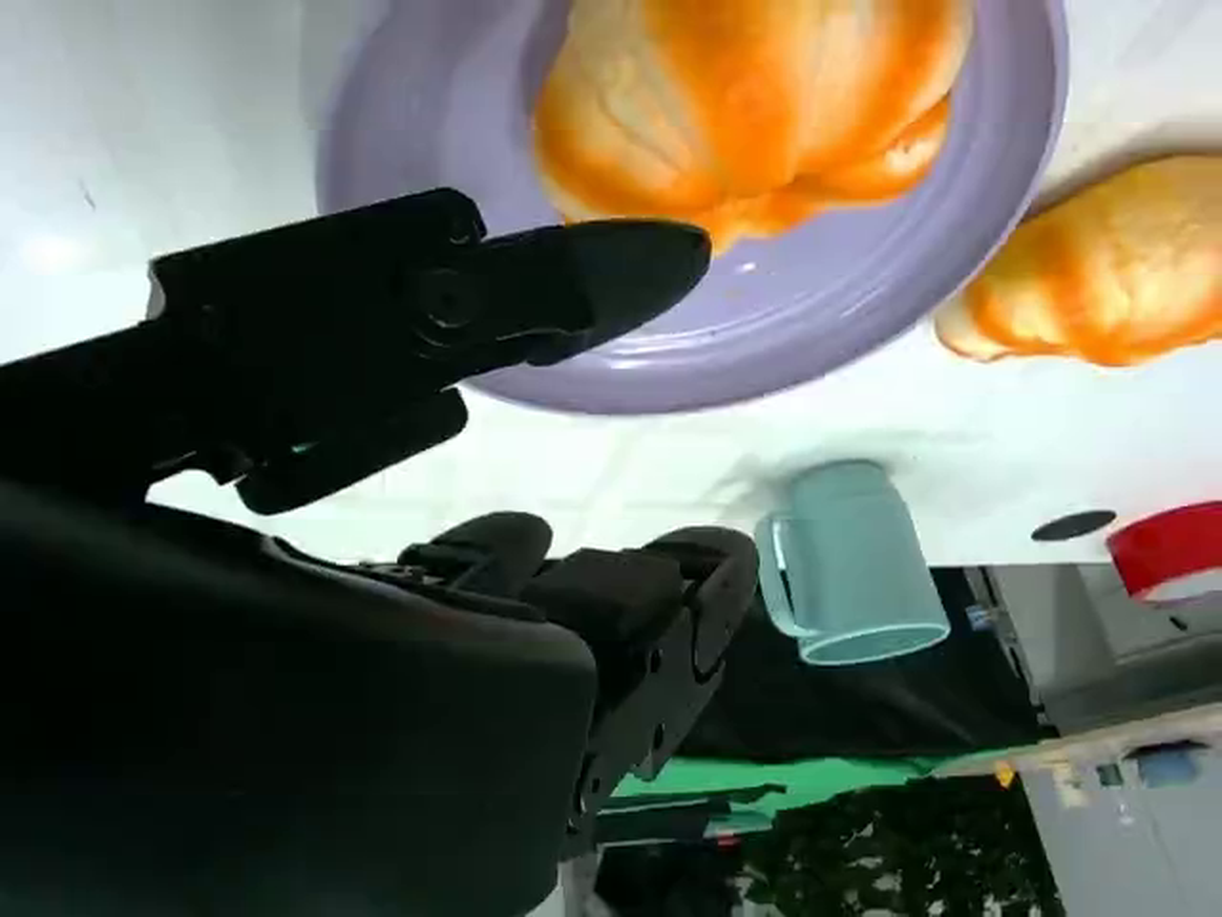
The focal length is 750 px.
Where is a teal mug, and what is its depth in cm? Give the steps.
Location: (848, 562)
Opposite edges: (804, 470), (874, 662)
Apparent size = sqrt((874 - 804)^2 + (662 - 470)^2) = 204 px
True size ≈ 11.1 cm
Distance = focal length * true size / apparent size = 750 * 11.1 / 204 = 40.8 cm
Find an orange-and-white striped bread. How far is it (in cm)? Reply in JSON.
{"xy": [764, 94], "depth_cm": 14.2}
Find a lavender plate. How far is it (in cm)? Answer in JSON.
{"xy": [764, 344], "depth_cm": 27.8}
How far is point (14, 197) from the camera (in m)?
0.200
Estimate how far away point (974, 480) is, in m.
0.446
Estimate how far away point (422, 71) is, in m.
0.179
